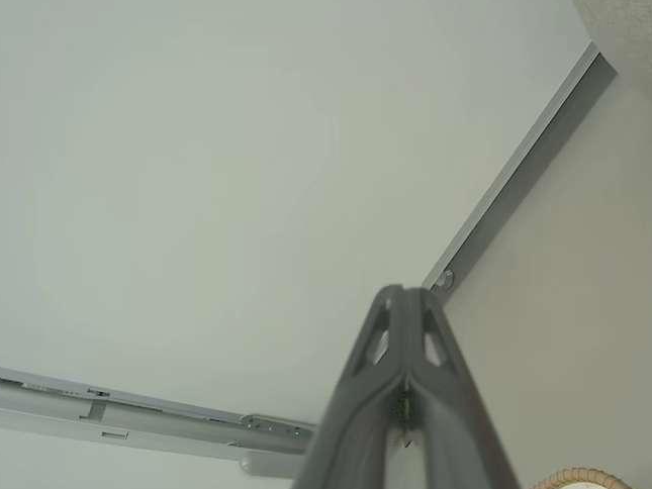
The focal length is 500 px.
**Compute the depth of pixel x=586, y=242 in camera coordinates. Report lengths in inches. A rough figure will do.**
24 in

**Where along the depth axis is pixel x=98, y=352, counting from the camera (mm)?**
826 mm

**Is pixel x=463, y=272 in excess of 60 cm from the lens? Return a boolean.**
True

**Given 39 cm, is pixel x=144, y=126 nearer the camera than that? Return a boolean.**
False

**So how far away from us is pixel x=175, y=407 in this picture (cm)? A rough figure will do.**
91 cm

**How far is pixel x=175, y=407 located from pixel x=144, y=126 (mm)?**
513 mm

